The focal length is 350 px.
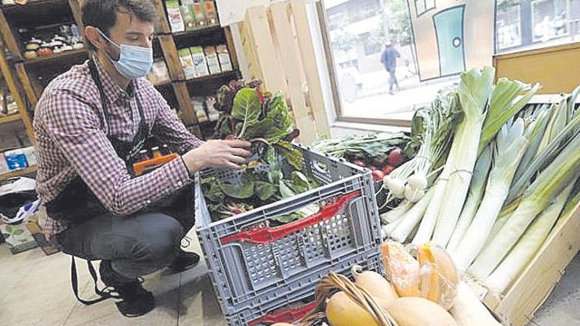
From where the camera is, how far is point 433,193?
3.84 feet

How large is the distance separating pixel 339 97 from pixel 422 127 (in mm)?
1656

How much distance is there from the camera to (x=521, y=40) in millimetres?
1718

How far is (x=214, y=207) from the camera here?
3.58 feet

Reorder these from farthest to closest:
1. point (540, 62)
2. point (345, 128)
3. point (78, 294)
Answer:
point (345, 128) > point (78, 294) > point (540, 62)

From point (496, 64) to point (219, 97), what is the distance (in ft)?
3.85

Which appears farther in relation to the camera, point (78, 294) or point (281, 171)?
point (78, 294)

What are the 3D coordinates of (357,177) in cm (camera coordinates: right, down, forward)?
(17, 4, 87)

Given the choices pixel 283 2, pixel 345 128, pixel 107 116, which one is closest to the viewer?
pixel 107 116

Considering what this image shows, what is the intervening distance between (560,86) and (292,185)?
108 centimetres

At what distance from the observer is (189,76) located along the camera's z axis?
2.52m

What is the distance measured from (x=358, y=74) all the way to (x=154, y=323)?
7.71 ft

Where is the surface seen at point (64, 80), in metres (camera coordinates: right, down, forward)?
(-0.69, -0.25, 1.08)

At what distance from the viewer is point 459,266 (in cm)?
92

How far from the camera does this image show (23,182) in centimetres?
236

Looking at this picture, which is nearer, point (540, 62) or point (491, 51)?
point (540, 62)

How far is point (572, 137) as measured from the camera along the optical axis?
1.02 m

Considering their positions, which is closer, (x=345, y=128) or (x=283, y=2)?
(x=283, y=2)

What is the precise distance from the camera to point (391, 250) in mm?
670

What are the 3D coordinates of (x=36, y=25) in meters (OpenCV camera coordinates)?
(-1.76, -0.96, 2.44)

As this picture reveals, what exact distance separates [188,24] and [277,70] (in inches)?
33.5

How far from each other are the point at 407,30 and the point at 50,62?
8.00ft

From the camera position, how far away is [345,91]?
10.0 feet
